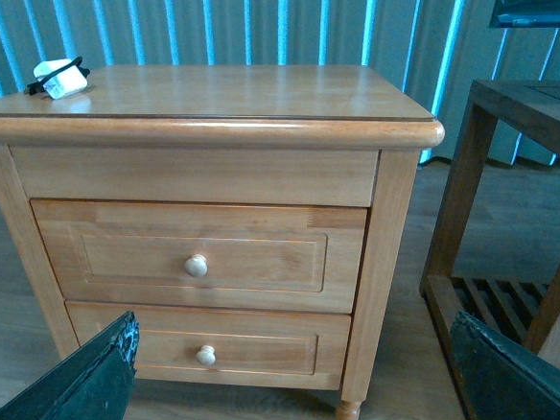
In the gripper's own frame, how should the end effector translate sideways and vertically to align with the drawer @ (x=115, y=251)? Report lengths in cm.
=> 17.3 cm to the left; 17.0 cm down
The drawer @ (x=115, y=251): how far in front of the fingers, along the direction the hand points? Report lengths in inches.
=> about 11.7 in
